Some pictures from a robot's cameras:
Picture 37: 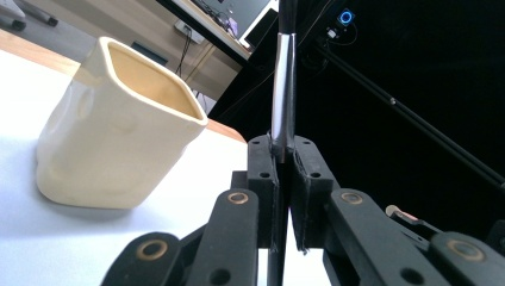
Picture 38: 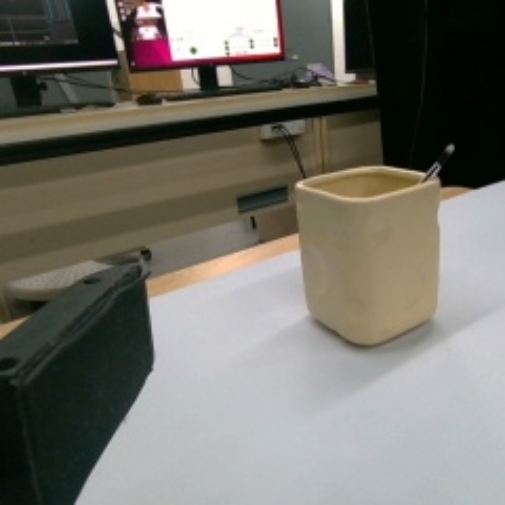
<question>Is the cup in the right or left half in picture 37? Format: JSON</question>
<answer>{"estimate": "left"}</answer>
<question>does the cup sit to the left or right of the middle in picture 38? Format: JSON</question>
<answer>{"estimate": "right"}</answer>
